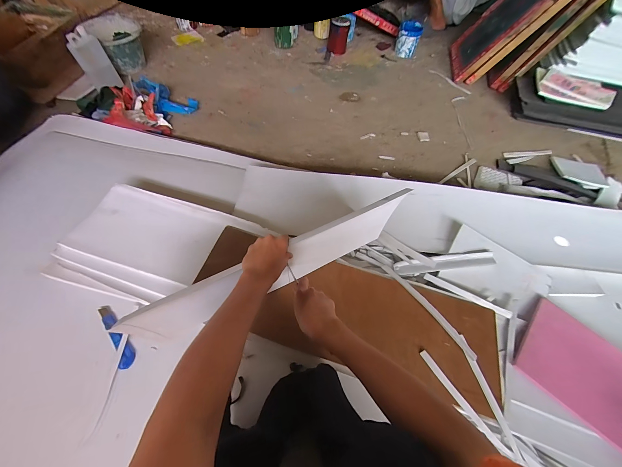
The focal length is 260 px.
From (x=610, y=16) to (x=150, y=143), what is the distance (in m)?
1.839

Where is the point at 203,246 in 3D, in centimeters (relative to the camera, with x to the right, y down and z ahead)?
(-27.5, 3.3, 67.1)

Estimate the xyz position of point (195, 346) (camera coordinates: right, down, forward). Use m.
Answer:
(-0.112, 0.110, 0.256)

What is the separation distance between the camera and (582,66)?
1.134 m

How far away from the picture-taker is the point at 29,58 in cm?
106.8

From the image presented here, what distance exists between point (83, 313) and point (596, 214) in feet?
5.757

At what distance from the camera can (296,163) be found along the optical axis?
3.284 feet

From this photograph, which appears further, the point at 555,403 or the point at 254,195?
the point at 254,195

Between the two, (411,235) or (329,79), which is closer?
(411,235)

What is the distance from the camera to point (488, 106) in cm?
125.9

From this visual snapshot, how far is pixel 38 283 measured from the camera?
73.3 centimetres

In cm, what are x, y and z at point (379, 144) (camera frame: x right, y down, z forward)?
(28.2, -36.9, 108.5)

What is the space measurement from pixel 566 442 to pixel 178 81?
1717 millimetres

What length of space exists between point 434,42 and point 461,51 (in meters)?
0.289

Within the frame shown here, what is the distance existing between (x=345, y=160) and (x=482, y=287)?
2.075ft

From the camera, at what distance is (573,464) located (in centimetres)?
51.7

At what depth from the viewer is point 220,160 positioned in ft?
2.864

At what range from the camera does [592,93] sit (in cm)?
112.6

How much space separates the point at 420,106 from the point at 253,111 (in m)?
0.766

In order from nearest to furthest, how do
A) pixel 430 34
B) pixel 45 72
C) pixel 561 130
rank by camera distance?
pixel 45 72 → pixel 561 130 → pixel 430 34

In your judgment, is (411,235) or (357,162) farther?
(357,162)

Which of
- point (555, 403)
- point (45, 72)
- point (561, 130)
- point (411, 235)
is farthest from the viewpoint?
point (561, 130)

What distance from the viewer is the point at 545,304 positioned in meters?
0.637
